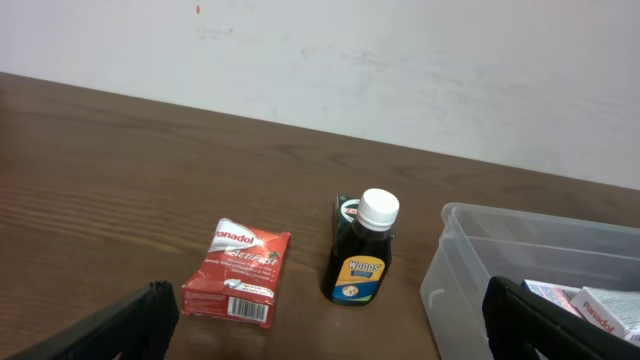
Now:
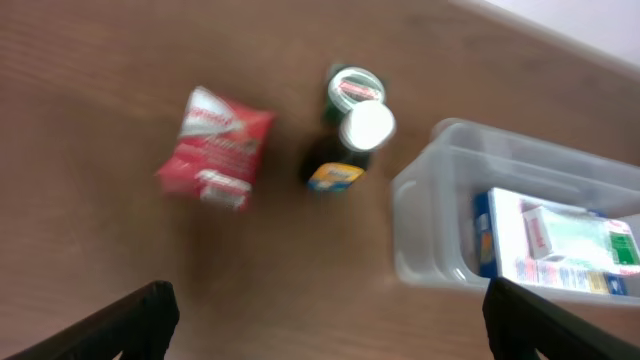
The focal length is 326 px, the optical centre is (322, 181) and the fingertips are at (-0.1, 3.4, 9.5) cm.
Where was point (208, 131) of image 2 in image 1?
[231, 248]
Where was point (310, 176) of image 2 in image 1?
[334, 283]
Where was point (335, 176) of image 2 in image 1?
[359, 275]
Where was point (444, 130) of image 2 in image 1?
[449, 216]
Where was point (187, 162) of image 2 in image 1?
[211, 274]
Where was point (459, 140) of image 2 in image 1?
[468, 225]
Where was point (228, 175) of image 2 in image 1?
[251, 284]
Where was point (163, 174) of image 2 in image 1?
[187, 287]
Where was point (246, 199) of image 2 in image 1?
[271, 308]
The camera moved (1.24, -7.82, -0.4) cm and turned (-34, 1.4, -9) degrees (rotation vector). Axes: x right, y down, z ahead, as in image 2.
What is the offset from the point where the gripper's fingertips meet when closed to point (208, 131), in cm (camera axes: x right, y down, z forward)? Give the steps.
Same point in image 1: (231, 248)
Lens distortion: small
Corrected for the turn = (231, 248) rotated by (34, -1.4, 9) degrees = (221, 29)
Parallax in y = 29 - 131 = -102 px
Pixels from centre = 29 - 181 = -152 px
Depth = (focal length * move down - pixels from centre * move ahead) / parallax = (326 * (-7.82) - (-152) * (-0.4)) / (-102) = (-2549.32 - 60.8) / (-102) = -2610.12 / (-102) = 25.6 cm
Right of the camera = (x - centre x) * depth / focal length = (208 - 322) * 25.6 / 326 = -9.0 cm
Down from the camera = (y - centre y) * depth / focal length = (131 - 181) * 25.6 / 326 = -3.9 cm
From the fingertips = (right, down, depth) - fingertips = (-9.0, -3.9, 25.6) - (-0.1, 3.4, 9.5) = (-8.9, -7.3, 16.1) cm
Between the fingers? no
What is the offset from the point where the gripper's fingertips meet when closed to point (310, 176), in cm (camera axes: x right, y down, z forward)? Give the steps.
Same point in image 1: (334, 283)
Lens distortion: small
Corrected for the turn = (334, 283) rotated by (34, -1.4, 9) degrees = (325, 84)
Parallax in y = 84 - 176 = -92 px
Pixels from centre = 84 - 181 = -97 px
Depth = (focal length * move down - pixels from centre * move ahead) / parallax = (326 * (-7.82) - (-97) * (-0.4)) / (-92) = (-2549.32 - 38.8) / (-92) = -2588.12 / (-92) = 28.1 cm
Right of the camera = (x - centre x) * depth / focal length = (310 - 322) * 28.1 / 326 = -1.0 cm
Down from the camera = (y - centre y) * depth / focal length = (176 - 181) * 28.1 / 326 = -0.4 cm
From the fingertips = (right, down, depth) - fingertips = (-1.0, -0.4, 28.1) - (-0.1, 3.4, 9.5) = (-0.9, -3.8, 18.6) cm
Between the fingers? no
